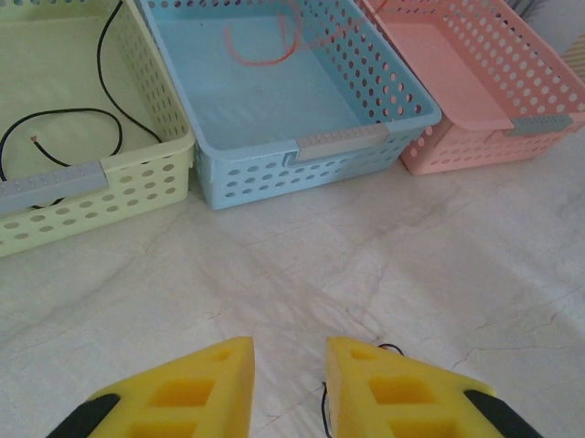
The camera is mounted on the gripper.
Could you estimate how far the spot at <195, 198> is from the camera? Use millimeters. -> 308 millimeters.
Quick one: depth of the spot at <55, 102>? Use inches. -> 13 inches.
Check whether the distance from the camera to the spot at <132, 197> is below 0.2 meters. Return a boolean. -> False
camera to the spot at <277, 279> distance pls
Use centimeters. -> 29 centimeters.
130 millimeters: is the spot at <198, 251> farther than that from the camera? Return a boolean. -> True
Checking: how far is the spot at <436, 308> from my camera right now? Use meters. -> 0.30 meters.
